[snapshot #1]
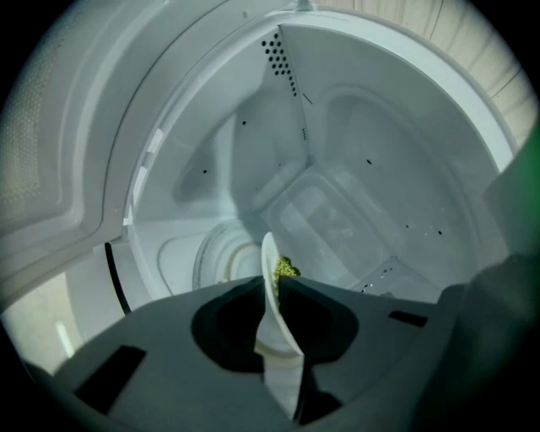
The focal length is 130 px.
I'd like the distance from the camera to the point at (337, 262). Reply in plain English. Approximately 25.0 cm.
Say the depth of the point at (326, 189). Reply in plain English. 25.2 cm from the camera.
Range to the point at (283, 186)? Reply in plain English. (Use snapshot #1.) Somewhere near 26.5 cm.
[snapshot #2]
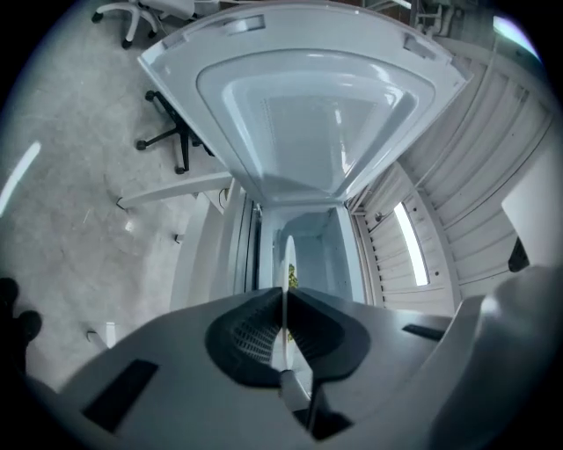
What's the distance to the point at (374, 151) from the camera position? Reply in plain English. It's about 13.7 cm away.
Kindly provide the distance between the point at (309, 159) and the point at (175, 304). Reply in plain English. Just about 44.7 cm.
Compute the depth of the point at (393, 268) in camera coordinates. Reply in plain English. The camera is 186.8 cm from the point at (393, 268).
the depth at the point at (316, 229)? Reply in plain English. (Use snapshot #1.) The depth is 26.9 cm.
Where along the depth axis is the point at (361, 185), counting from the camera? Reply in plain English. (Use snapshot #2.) The point at (361, 185) sits about 22.5 cm away.
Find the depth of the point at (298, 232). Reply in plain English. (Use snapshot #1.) 28.0 cm.
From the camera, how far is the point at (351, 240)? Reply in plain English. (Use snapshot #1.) 24.0 cm.
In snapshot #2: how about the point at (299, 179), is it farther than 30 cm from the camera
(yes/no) no
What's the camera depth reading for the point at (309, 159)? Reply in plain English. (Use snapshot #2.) About 17.3 cm from the camera.
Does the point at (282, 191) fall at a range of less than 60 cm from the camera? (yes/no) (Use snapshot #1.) yes
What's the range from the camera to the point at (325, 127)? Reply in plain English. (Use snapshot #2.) About 11.7 cm from the camera.
